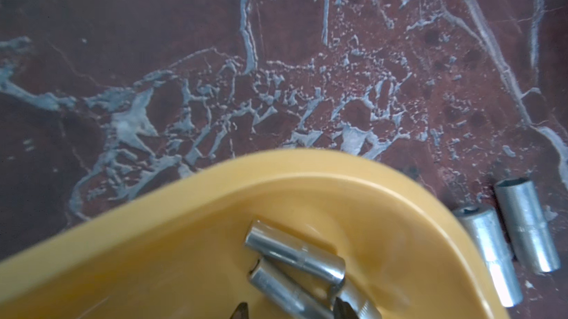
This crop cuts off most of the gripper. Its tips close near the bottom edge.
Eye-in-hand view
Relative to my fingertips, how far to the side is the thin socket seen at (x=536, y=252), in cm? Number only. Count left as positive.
-13.3
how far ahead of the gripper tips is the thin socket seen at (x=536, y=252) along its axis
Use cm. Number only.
3.4
